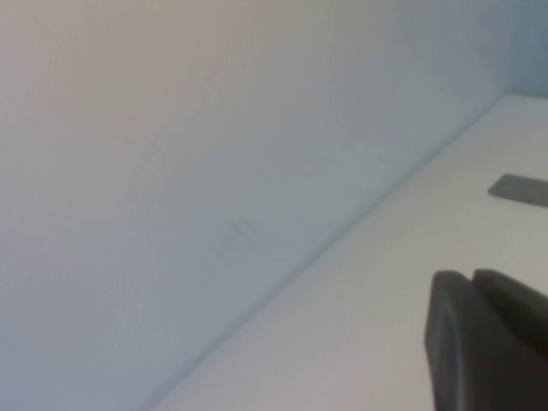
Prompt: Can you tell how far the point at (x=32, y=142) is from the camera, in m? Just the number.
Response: 0.481

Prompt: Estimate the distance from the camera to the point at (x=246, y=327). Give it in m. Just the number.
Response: 0.661

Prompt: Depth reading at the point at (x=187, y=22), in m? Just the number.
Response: 0.501

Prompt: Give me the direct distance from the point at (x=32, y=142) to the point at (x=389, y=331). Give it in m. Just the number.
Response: 0.381

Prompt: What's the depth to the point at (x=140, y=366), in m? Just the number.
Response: 0.600

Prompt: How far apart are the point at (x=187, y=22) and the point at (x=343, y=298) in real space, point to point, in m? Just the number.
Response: 0.339

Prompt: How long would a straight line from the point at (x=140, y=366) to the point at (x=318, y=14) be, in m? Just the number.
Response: 0.438

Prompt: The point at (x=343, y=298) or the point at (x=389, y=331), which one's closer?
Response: point at (x=389, y=331)

